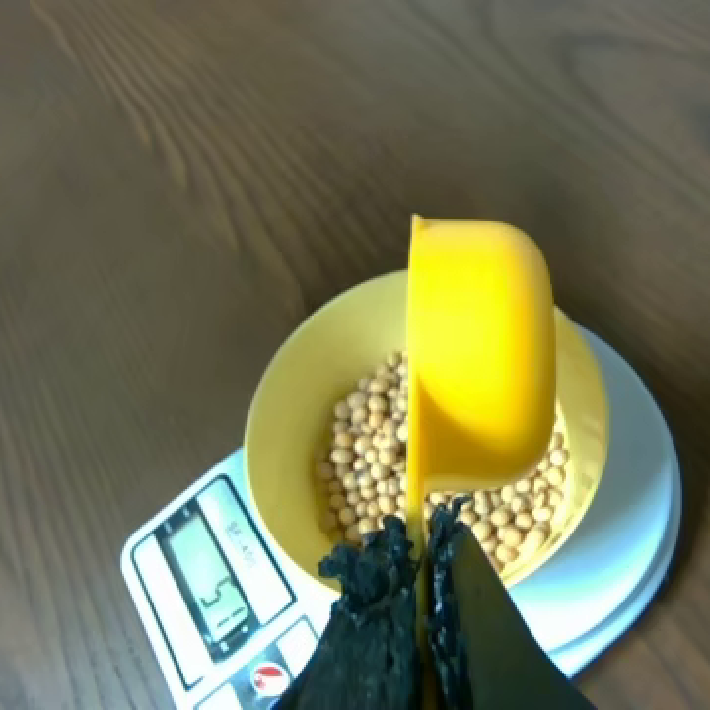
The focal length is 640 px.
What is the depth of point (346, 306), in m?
0.240
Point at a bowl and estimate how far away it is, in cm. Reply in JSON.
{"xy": [350, 334], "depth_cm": 24.8}
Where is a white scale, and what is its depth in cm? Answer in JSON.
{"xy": [231, 604], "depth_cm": 25.7}
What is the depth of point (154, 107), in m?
0.477
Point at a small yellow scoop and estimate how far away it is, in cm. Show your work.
Pixel: (480, 292)
Edges: (479, 488), (482, 222)
Apparent span = sqrt((482 - 479)^2 + (488 - 222)^2) = 266 px
Real span: about 5.3 cm
Distance from the camera = focal length * real span / apparent span = 640 * 5.3 / 266 = 12.8 cm
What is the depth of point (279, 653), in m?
0.241
